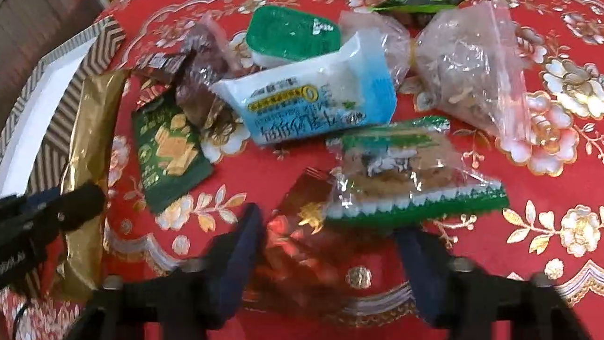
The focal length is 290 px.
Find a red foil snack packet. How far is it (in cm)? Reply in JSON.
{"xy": [303, 225], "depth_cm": 10.3}
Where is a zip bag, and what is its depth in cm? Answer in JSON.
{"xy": [472, 71], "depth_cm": 13.0}
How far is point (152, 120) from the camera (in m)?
0.18
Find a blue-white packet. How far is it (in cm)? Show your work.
Location: (313, 99)
Edges: (236, 112), (389, 73)
Size in pixels = sqrt((389 - 236)**2 + (112 - 73)**2) = 158 px
True size ~ 7.7 cm
Depth = focal length * true size / size in pixels = 290 * 7.7 / 158 = 14.1 cm
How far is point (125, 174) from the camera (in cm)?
17.5
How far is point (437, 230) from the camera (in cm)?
12.4
